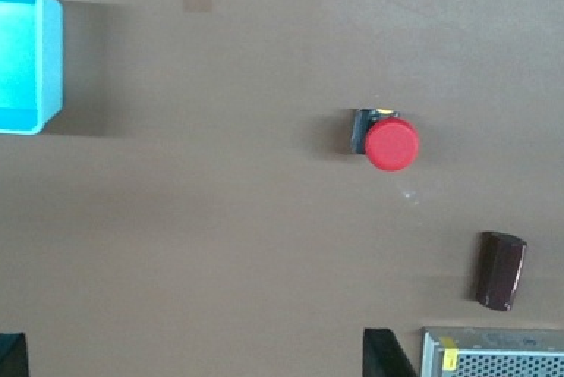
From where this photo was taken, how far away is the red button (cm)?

39.9 cm

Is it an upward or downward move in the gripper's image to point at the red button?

Up

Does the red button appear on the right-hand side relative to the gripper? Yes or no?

Yes

